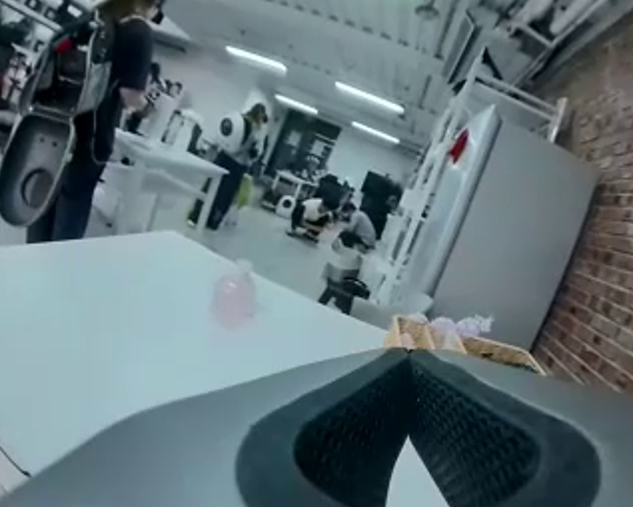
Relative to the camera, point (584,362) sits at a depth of 30.8 inches.
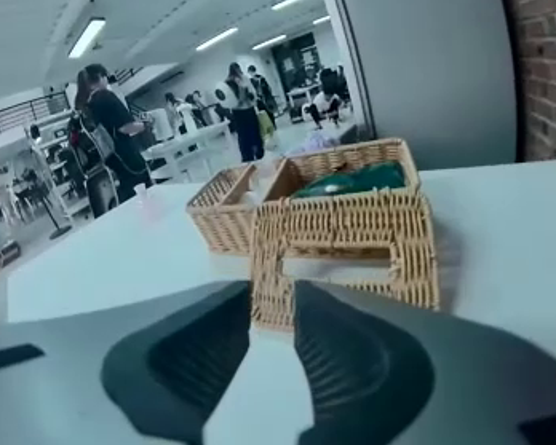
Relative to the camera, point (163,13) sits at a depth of 115.3 inches.
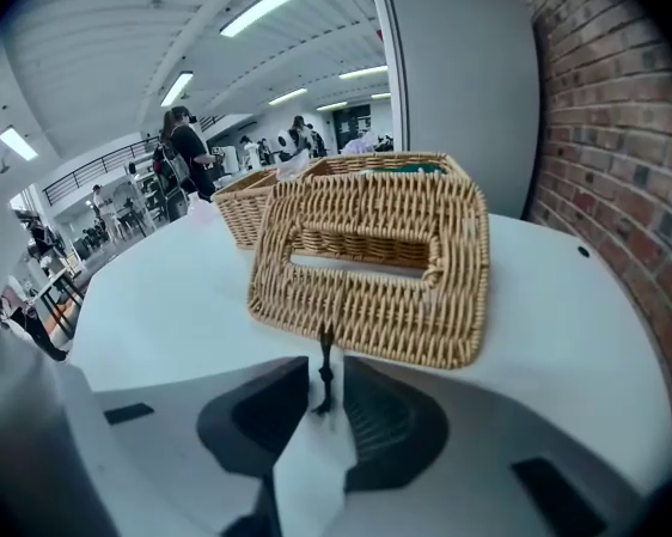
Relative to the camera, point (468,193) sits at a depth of 4.1 inches.
